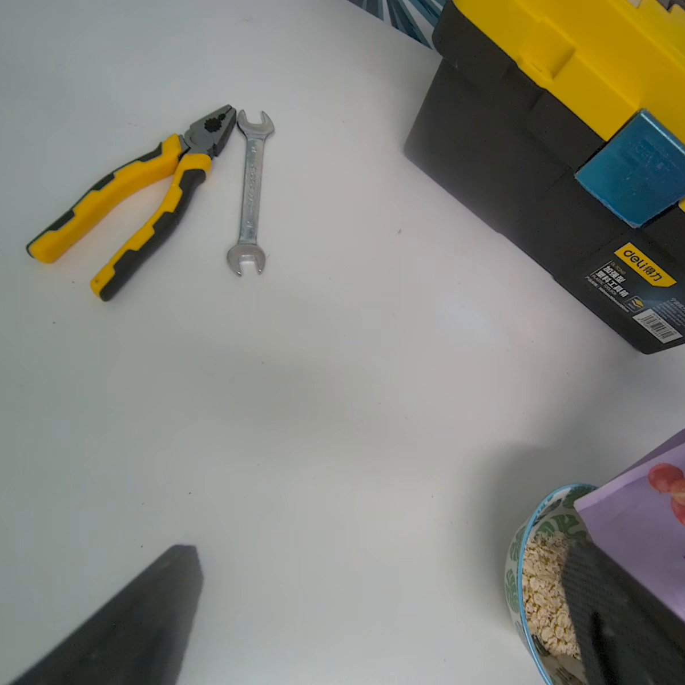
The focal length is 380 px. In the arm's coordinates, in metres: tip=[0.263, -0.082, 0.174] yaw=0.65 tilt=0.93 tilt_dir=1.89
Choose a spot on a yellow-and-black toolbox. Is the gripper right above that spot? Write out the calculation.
Yellow-and-black toolbox: at (615, 124)
Going straight down, the gripper lands at: (276, 530)
Offset right in the image ~ 0.179 m
Offset up in the image ~ 0.236 m
Image right, in the arm's axes = (cos(yaw), sin(yaw)) = (cos(0.65), sin(0.65)) = (0.796, 0.605)
Image up, in the arm's axes = (-sin(yaw), cos(yaw)) = (-0.605, 0.796)
Move = offset right * image right + offset up * image up = 0.179 * (0.796, 0.605) + 0.236 * (-0.605, 0.796) = (0.000, 0.296) m
Target = tip + move = (0.263, -0.082) + (0.000, 0.296) = (0.263, 0.214) m
Distance to move = sqrt(0.000**2 + 0.296**2) = 0.296 m
Lined up (within 0.02 m)? 0.296 >= 0.02, so no
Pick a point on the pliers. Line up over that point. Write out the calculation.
Pliers: at (184, 155)
Going straight down, the gripper lands at: (276, 530)
Offset right in the image ~ -0.090 m
Offset up in the image ~ 0.233 m
Image right, in the arm's axes = (cos(yaw), sin(yaw)) = (cos(0.65), sin(0.65)) = (0.796, 0.605)
Image up, in the arm's axes = (-sin(yaw), cos(yaw)) = (-0.605, 0.796)
Move = offset right * image right + offset up * image up = -0.090 * (0.796, 0.605) + 0.233 * (-0.605, 0.796) = (-0.213, 0.131) m
Target = tip + move = (0.263, -0.082) + (-0.213, 0.131) = (0.050, 0.049) m
Distance to move = sqrt((-0.213)**2 + 0.131**2) = 0.250 m
Lined up to begin with (within 0.02 m)? 0.250 >= 0.02, so no
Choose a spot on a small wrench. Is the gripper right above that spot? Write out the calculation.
Small wrench: at (245, 250)
Going straight down, the gripper lands at: (276, 530)
Offset right in the image ~ -0.039 m
Offset up in the image ~ 0.174 m
Image right, in the arm's axes = (cos(yaw), sin(yaw)) = (cos(0.65), sin(0.65)) = (0.796, 0.605)
Image up, in the arm's axes = (-sin(yaw), cos(yaw)) = (-0.605, 0.796)
Move = offset right * image right + offset up * image up = -0.039 * (0.796, 0.605) + 0.174 * (-0.605, 0.796) = (-0.136, 0.115) m
Target = tip + move = (0.263, -0.082) + (-0.136, 0.115) = (0.127, 0.033) m
Distance to move = sqrt((-0.136)**2 + 0.115**2) = 0.178 m
Lined up (within 0.02 m)? 0.178 >= 0.02, so no
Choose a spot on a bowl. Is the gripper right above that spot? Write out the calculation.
Bowl: at (553, 519)
Going straight down, the gripper lands at: (276, 530)
Offset right in the image ~ 0.190 m
Offset up in the image ~ 0.004 m
Image right, in the arm's axes = (cos(yaw), sin(yaw)) = (cos(0.65), sin(0.65)) = (0.796, 0.605)
Image up, in the arm's axes = (-sin(yaw), cos(yaw)) = (-0.605, 0.796)
Move = offset right * image right + offset up * image up = 0.190 * (0.796, 0.605) + 0.004 * (-0.605, 0.796) = (0.149, 0.118) m
Target = tip + move = (0.263, -0.082) + (0.149, 0.118) = (0.412, 0.036) m
Distance to move = sqrt(0.149**2 + 0.118**2) = 0.190 m
Lined up (within 0.02 m)? 0.190 >= 0.02, so no
